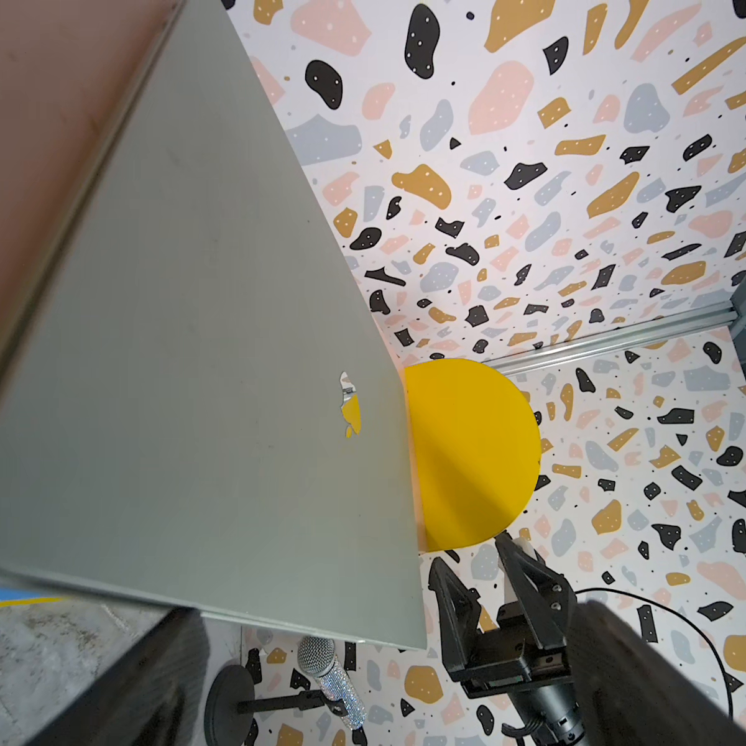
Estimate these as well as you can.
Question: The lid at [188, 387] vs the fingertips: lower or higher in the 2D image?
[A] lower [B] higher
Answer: [B]

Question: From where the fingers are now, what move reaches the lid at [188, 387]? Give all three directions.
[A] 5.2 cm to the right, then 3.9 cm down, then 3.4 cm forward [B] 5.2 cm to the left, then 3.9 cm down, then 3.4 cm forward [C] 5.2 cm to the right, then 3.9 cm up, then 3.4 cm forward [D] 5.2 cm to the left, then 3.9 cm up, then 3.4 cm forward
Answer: [D]

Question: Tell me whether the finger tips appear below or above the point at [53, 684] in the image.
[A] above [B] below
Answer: [A]

